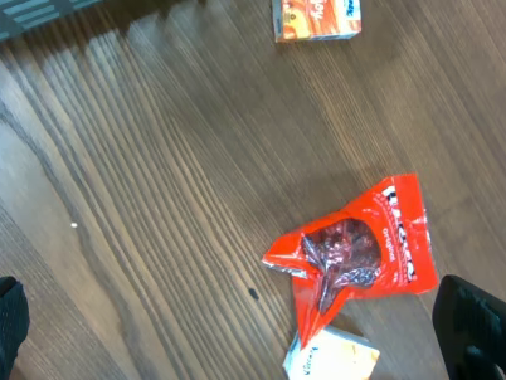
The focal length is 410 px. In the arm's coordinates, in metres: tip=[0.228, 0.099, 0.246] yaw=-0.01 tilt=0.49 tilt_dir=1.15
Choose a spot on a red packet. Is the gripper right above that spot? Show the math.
Red packet: at (363, 247)
Going straight down, the gripper lands at: (163, 191)
Error right in the picture ≈ 0.164 m
Error up in the picture ≈ -0.044 m
Picture right, in the arm's axes = (cos(yaw), sin(yaw)) = (cos(-0.01), sin(-0.01)) = (1.000, -0.010)
Picture up, in the arm's axes = (-sin(yaw), cos(yaw)) = (0.010, 1.000)
Move = error right · picture right + error up · picture up = 0.164 · (1.000, -0.010) + (-0.044) · (0.010, 1.000) = (0.164, -0.046) m
New position = tip + move = (0.228, 0.099) + (0.164, -0.046) = (0.392, 0.053) m
Length of the move = √(0.164² + (-0.046)²) = 0.170 m
Lined up (within 0.02 m)? 0.170 ≥ 0.02, so no
